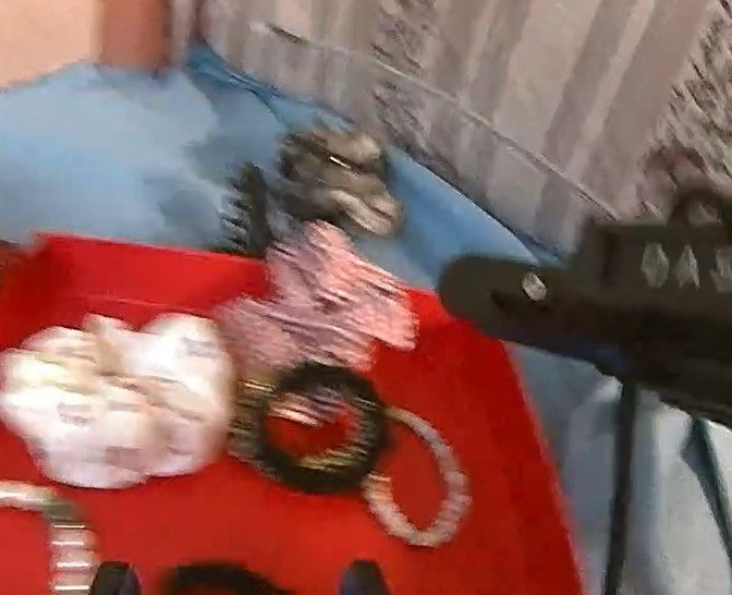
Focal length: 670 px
[request] I need the actual distance from the white scrunchie located at (117, 398) to pixel (210, 133), not the on-screen one. No need to be exact.
[reply] 362 mm
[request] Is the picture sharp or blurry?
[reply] Blurry, as if from motion
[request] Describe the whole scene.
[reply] A red tray sits on a blue cloth and holds what look like hair accessories and bracelets, including a puffy white one, a pinkish striped one and a dark ring. A patterned brown and white striped surface is in the background, and a black piece of equipment with pale lettering reaches in from the right.
[request] If I'm looking through this camera, how far away is the white scrunchie located at (117, 398)? No need to be exact.
[reply] 216 mm
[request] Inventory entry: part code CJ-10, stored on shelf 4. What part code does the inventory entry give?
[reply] CJ-10
[request] which is nearer, the pink striped scrunchie located at (320, 301) or pixel (275, 450)
[reply] pixel (275, 450)
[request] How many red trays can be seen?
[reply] One
[request] From the camera's point of view, is the red tray located at (475, 542) more than 500 mm away?
[reply] no
